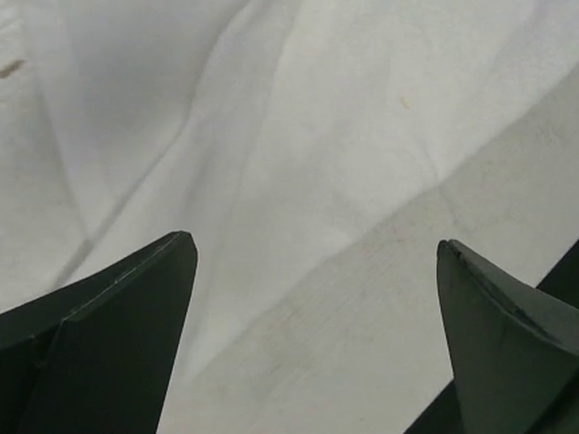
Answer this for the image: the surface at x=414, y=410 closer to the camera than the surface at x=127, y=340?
no

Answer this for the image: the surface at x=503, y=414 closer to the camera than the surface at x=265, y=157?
yes

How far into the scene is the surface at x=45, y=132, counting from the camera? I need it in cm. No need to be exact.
24

